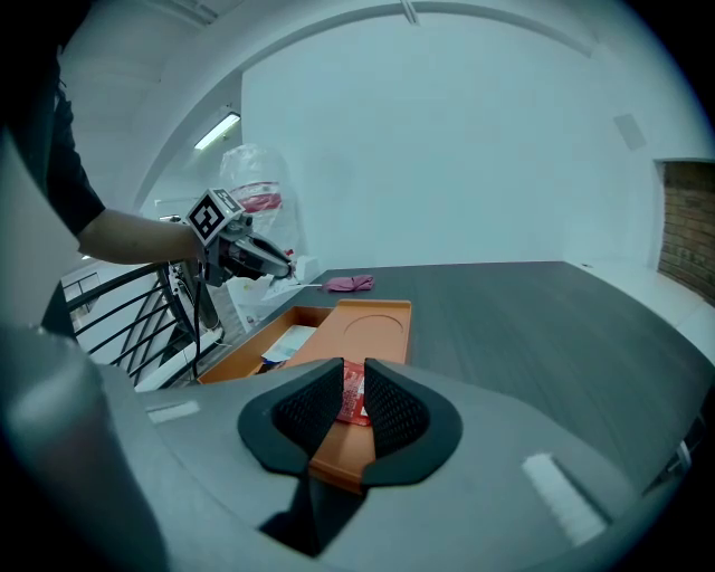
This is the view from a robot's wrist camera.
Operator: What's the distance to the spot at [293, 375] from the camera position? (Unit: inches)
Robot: The spot at [293, 375] sits about 3.1 inches away.
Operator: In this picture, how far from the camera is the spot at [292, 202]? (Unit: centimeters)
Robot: 58.1 centimeters.
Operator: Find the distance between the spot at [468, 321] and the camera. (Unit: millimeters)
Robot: About 316 millimeters.
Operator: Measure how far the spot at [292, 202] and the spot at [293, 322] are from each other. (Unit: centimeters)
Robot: It's about 45.4 centimeters.
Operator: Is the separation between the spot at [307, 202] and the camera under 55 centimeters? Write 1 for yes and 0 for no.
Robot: 0
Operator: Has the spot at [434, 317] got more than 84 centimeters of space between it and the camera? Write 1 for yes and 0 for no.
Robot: 0
